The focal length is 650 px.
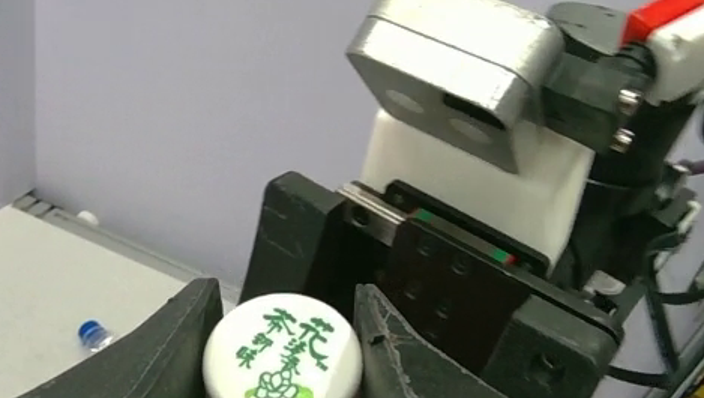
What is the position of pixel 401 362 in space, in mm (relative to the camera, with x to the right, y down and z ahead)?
(7, 23, 90)

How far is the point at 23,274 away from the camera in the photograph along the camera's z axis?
924 mm

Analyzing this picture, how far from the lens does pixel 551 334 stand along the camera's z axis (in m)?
0.147

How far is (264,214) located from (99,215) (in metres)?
1.005

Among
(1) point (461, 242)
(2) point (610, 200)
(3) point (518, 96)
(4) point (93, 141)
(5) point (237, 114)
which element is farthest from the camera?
(4) point (93, 141)

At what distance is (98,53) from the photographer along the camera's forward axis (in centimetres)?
95.9

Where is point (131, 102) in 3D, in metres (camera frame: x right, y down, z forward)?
(-0.339, -0.147, 0.981)

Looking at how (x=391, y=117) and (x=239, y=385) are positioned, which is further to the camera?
(x=391, y=117)

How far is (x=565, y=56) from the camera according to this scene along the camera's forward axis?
0.476 feet

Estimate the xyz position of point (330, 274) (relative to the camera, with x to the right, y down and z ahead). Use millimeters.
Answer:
(-6, 22, 189)

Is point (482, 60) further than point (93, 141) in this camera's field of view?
No

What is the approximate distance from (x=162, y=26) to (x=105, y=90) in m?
0.155

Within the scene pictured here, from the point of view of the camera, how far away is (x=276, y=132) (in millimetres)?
935

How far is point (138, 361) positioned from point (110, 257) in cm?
98.2

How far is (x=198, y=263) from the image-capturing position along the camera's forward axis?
3.560 feet

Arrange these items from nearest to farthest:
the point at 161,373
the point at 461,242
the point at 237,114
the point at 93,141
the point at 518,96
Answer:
the point at 161,373 < the point at 518,96 < the point at 461,242 < the point at 237,114 < the point at 93,141

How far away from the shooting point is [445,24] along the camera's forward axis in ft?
0.465

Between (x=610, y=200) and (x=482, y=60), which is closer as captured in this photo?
(x=482, y=60)

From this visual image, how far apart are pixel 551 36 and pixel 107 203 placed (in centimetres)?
105.3

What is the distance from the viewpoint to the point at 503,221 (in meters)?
0.173

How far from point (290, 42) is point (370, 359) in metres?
0.806

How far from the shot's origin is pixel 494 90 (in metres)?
0.135

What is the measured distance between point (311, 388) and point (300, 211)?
0.319 feet
